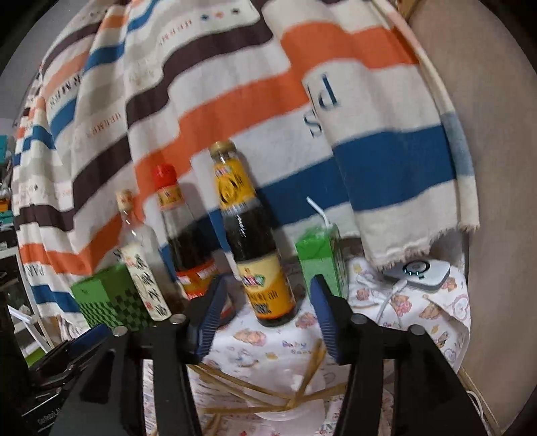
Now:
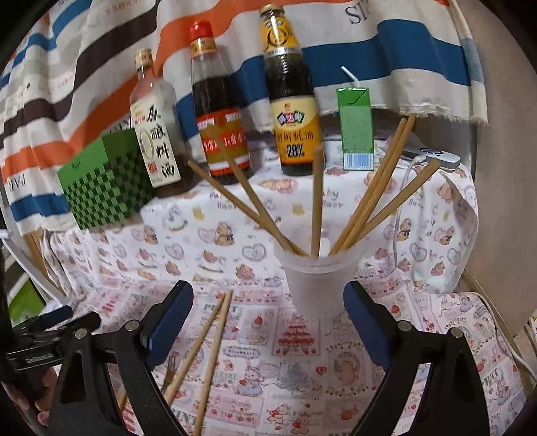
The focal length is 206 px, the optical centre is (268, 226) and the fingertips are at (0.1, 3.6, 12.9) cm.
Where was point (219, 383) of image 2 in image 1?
out of view
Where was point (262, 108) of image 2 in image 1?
[231, 260]
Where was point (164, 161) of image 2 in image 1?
[157, 303]
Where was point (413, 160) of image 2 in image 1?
[391, 291]
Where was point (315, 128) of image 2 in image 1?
[279, 286]
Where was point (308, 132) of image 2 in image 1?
[271, 293]
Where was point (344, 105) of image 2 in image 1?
[304, 259]
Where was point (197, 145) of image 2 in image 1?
[182, 289]
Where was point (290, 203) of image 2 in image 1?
[263, 353]
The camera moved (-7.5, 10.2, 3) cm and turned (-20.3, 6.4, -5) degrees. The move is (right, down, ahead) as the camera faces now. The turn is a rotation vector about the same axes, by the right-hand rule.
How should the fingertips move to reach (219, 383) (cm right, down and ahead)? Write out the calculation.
In image 1: out of view, so can't triangulate
Depth ≈ 16.8 cm
Right of the camera ≈ -5.3 cm
Down from the camera ≈ 16.9 cm
Offset = (right, down, depth) - fingertips = (-5.3, 16.9, 16.8) - (0.1, 3.6, 12.9) = (-5.4, 13.3, 3.9) cm
Between the fingers? no
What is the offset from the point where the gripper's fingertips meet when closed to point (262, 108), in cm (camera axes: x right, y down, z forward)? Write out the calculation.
In image 1: (231, 260)
Lens distortion: too large to triangulate
Depth ≈ 25.0 cm
Right of the camera ≈ -0.9 cm
Down from the camera ≈ -16.2 cm
Offset = (right, down, depth) - fingertips = (-0.9, -16.2, 25.0) - (0.1, 3.6, 12.9) = (-1.0, -19.8, 12.1) cm
Between the fingers? no
